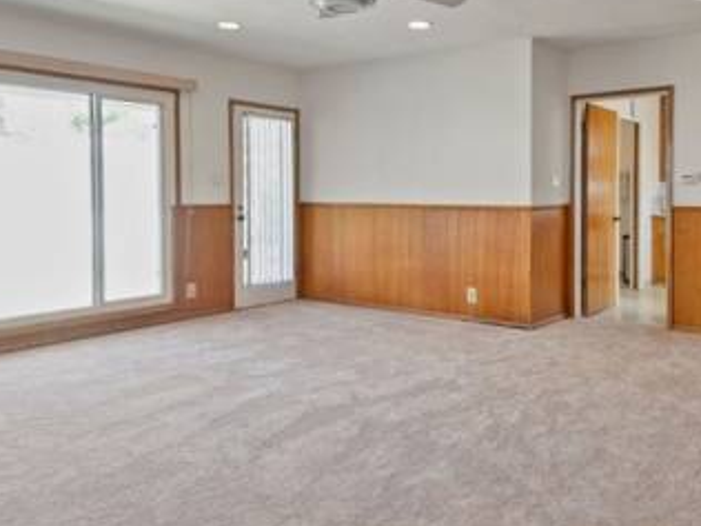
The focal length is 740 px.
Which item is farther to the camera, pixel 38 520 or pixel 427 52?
pixel 427 52

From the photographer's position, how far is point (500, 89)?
6118mm

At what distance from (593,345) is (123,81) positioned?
4214mm

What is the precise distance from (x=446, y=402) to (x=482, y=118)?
10.4 feet

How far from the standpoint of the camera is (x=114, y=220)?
635cm

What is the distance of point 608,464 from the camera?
287 cm

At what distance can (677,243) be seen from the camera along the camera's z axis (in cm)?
565

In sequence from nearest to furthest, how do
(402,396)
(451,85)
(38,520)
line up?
1. (38,520)
2. (402,396)
3. (451,85)

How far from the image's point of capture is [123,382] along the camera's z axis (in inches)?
176

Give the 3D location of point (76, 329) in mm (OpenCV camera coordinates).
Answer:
(-2076, 523, 5962)

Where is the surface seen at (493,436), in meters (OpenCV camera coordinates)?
(0.67, 0.79, 3.30)

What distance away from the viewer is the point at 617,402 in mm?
3739

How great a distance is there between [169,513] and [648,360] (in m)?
3.32

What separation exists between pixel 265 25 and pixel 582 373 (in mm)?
3470

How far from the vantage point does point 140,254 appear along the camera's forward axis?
257 inches

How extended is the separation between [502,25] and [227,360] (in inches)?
125

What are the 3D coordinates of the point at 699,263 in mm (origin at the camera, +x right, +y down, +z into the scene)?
(2777, 3, 5550)

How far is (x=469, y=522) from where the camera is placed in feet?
7.93

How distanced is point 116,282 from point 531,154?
3603 millimetres

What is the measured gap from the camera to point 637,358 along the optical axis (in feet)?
15.5

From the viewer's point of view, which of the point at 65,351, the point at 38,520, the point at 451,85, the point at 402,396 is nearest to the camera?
the point at 38,520

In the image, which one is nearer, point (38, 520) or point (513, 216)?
point (38, 520)
